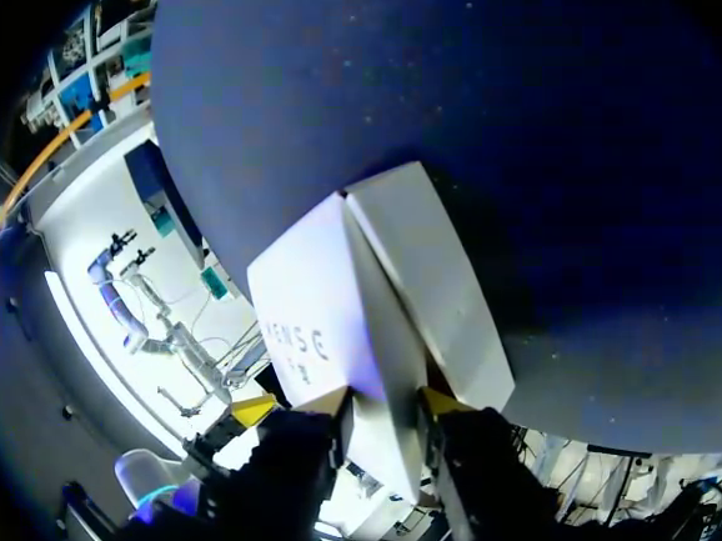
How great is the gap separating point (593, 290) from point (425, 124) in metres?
0.09

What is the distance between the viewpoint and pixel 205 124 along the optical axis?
0.22 m

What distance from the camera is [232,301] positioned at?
2842 mm

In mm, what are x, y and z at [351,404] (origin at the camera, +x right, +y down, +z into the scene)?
(-5, 58, 103)

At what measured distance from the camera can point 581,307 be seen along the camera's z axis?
76 millimetres

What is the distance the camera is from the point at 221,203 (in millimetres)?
324

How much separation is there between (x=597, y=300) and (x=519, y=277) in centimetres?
3.6

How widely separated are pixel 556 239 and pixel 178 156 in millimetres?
588

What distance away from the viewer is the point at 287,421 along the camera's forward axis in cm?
7.1

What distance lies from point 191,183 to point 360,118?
460 millimetres

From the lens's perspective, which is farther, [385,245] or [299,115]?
[299,115]

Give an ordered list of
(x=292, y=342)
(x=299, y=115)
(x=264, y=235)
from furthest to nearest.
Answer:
(x=264, y=235) > (x=292, y=342) > (x=299, y=115)

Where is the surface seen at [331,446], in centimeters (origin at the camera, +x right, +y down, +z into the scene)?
(-1.0, 5.2, 6.5)

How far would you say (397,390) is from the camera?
90mm

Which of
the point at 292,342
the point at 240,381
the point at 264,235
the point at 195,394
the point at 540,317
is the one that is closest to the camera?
the point at 540,317

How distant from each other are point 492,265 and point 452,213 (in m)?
0.03

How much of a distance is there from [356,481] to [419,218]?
3635 mm

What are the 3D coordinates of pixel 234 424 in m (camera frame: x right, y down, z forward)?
(-0.110, 0.126, 0.173)

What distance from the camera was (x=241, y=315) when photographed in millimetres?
2887

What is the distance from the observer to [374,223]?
0.276 feet

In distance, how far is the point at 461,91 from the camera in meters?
0.07

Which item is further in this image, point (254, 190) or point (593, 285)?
point (254, 190)
